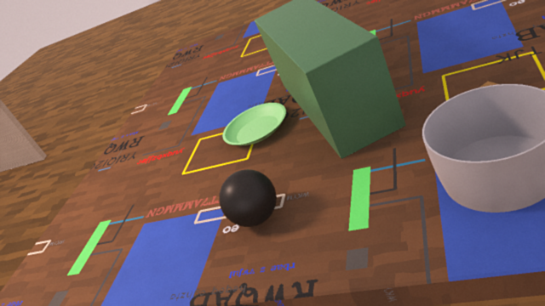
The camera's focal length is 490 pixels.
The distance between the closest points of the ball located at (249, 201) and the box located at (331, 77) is 0.08 metres.
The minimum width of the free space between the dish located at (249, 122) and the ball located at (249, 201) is 0.10 metres.
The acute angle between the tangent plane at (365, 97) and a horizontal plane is 90 deg.
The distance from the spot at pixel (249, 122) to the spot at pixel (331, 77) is 0.21 metres.
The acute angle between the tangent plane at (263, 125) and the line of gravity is 90 deg.
